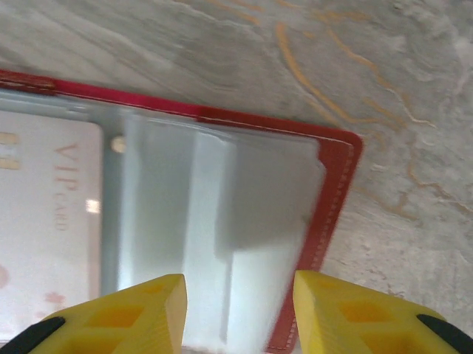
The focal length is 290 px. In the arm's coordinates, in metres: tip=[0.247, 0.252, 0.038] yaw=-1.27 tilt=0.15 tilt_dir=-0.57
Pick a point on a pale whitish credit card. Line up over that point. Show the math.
Pale whitish credit card: at (49, 155)
Spot straight below the gripper: (234, 254)
Gap right in the image ≈ -0.056 m
Gap up in the image ≈ 0.043 m
Image right, in the arm's axes = (cos(yaw), sin(yaw)) = (cos(-1.27), sin(-1.27)) = (0.296, -0.955)
Image up, in the arm's axes = (-sin(yaw), cos(yaw)) = (0.955, 0.296)
Move = gap right × image right + gap up × image up = -0.056 × (0.296, -0.955) + 0.043 × (0.955, 0.296) = (0.024, 0.066) m
New position = tip + move = (0.247, 0.252) + (0.024, 0.066) = (0.271, 0.318) m
Length of the move = √(0.024² + 0.066²) = 0.070 m
Lined up before moving (within 0.02 m)? 0.070 ≥ 0.02, so no
